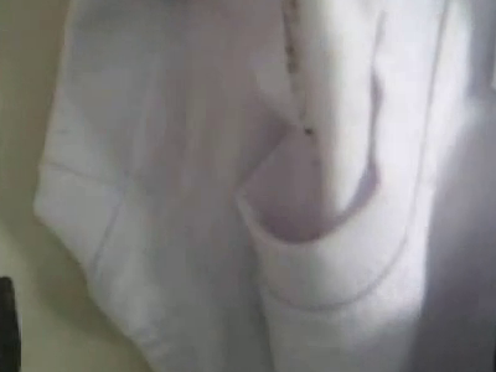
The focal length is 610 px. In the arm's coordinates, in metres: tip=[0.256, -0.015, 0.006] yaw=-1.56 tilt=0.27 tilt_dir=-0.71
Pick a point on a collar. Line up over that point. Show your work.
Collar: at (329, 263)
Where the gripper would land: (266, 324)
Offset right in the picture ≈ 0.008 m
Offset up in the picture ≈ 0.016 m
Picture right, in the arm's axes = (cos(yaw), sin(yaw)) = (cos(-1.56), sin(-1.56)) = (0.011, -1.000)
Picture up, in the arm's axes = (-sin(yaw), cos(yaw)) = (1.000, 0.011)
Move = offset right × picture right + offset up × picture up = 0.008 × (0.011, -1.000) + 0.016 × (1.000, 0.011) = (0.016, -0.008) m
Target = tip + move = (0.256, -0.015) + (0.016, -0.008) = (0.272, -0.023) m
Distance to move = √(0.016² + (-0.008)²) = 0.018 m
Lined up before moving (within 0.02 m)? 0.018 < 0.02, so yes
